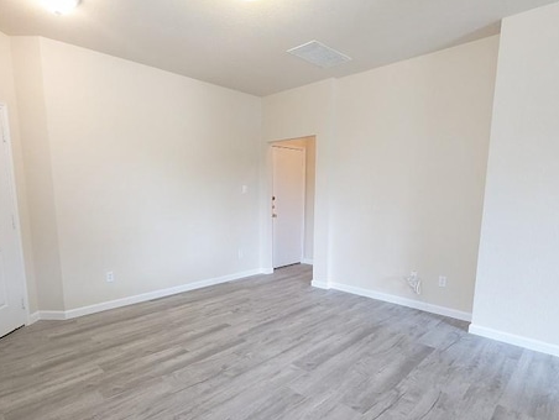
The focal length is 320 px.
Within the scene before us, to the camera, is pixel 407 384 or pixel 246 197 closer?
pixel 407 384

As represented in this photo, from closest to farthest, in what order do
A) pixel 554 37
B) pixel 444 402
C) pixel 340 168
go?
pixel 444 402, pixel 554 37, pixel 340 168

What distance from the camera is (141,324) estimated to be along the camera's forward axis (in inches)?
123

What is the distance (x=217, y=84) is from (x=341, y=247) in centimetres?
281

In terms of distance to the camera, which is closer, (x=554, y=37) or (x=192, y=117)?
(x=554, y=37)

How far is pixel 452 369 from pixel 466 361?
0.23m

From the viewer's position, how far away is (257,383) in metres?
2.17

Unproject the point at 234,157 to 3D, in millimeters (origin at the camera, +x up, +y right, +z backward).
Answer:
(761, -692, -4865)

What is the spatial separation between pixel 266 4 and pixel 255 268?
146 inches

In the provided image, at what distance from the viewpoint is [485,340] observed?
2956 millimetres

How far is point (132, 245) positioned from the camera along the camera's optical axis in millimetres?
3734

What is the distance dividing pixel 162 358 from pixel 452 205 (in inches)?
126

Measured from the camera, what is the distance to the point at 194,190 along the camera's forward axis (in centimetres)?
436

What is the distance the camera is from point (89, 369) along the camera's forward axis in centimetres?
229

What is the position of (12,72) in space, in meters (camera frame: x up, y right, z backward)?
(1.31, -2.56, -3.06)

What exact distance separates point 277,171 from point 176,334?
11.3 feet

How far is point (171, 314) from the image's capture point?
11.2 feet

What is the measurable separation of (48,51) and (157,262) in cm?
245

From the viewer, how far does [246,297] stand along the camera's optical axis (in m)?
4.04

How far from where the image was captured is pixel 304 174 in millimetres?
6177

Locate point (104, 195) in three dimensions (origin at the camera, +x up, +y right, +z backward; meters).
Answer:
(0.15, -1.95, -3.50)

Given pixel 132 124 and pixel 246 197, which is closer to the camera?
pixel 132 124

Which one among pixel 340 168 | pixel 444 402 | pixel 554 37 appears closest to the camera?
pixel 444 402
